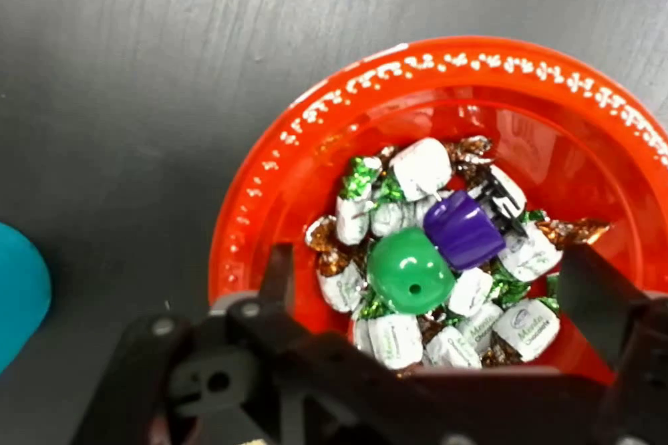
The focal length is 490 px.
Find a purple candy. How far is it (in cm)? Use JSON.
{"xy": [464, 235], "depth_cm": 17.9}
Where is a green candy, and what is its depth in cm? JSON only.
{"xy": [411, 276], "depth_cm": 18.1}
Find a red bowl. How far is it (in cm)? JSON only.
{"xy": [586, 152], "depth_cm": 17.4}
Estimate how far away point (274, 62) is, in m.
0.206
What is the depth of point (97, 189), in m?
0.218
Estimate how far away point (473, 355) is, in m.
0.199
